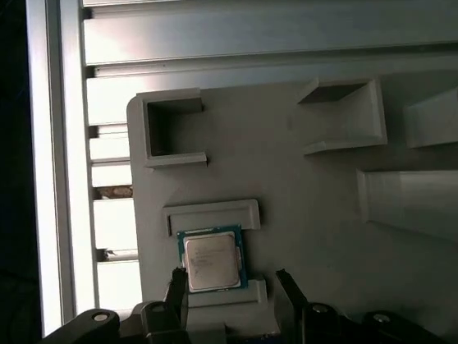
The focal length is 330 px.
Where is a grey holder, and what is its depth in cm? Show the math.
Location: (359, 125)
Edges: (337, 81), (345, 148)
Size in pixels = √((345 − 337)² + (148 − 81)²) = 67 px
Real size ≈ 3.5 cm
Depth = focal length × real size / size in pixels = 330 × 3.5 / 67 = 17.2 cm
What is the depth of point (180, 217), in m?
0.194
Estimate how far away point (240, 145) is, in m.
0.204
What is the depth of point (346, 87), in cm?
17.5
